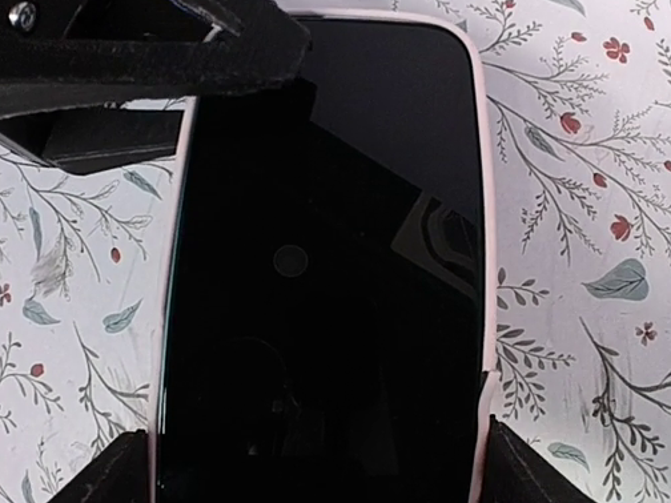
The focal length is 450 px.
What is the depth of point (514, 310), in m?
0.176
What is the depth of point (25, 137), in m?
0.114
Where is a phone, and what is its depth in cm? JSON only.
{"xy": [326, 354], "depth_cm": 8.8}
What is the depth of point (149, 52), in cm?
8.8
